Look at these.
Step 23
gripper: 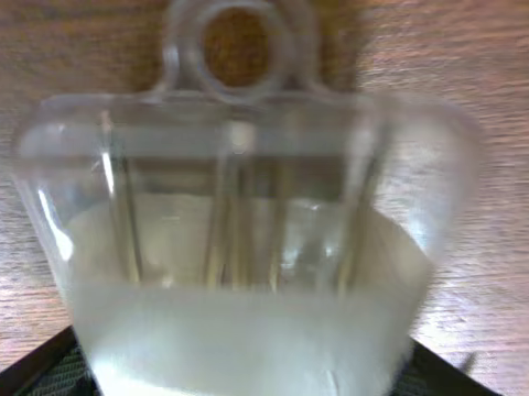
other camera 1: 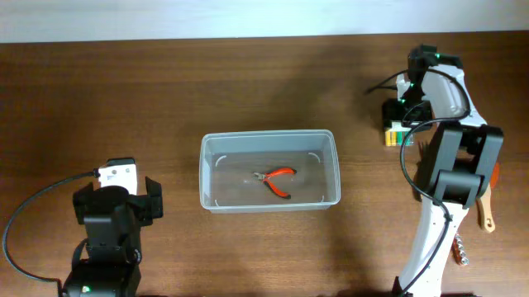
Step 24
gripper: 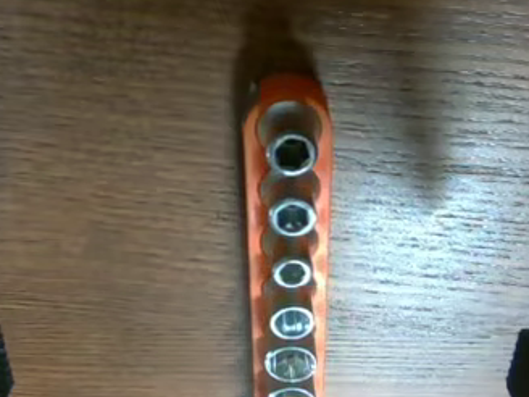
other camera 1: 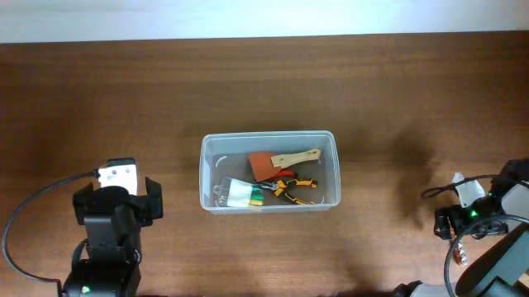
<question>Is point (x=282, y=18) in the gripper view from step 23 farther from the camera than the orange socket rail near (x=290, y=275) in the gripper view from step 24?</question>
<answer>Nope</answer>
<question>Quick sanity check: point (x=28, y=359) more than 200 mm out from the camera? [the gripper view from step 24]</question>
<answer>Nope</answer>
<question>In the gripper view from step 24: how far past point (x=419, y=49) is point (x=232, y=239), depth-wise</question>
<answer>24 mm</answer>
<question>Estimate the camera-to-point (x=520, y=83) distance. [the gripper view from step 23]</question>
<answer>82 mm</answer>
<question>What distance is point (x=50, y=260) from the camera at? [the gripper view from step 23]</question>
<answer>91 mm</answer>
